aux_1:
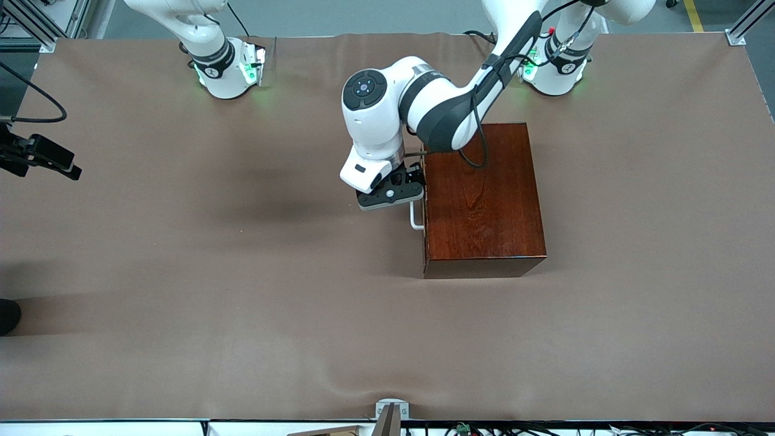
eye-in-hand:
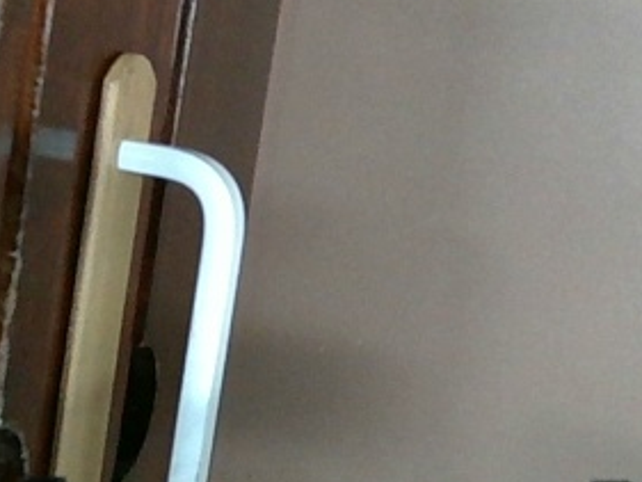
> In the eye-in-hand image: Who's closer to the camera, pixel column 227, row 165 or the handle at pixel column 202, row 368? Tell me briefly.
Going with the handle at pixel column 202, row 368.
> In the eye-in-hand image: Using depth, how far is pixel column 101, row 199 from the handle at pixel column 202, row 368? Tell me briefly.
Straight line: 47 mm.
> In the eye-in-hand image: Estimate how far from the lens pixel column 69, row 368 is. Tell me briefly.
214 mm, roughly.
